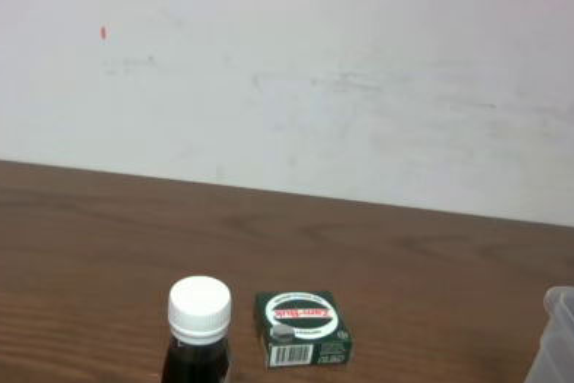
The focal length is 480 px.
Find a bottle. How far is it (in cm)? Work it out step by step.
Pixel: (196, 370)
Opposite edges: (162, 373), (229, 378)
Span in the image = √((229 − 162)² + (378 − 373)²) = 67 px
Actual span ≈ 3.4 cm
Distance from the camera = focal length × actual span ÷ span in the image = 480 × 3.4 ÷ 67 = 24.4 cm
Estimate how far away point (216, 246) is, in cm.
48.6
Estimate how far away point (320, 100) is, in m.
0.547
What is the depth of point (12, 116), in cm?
58.6
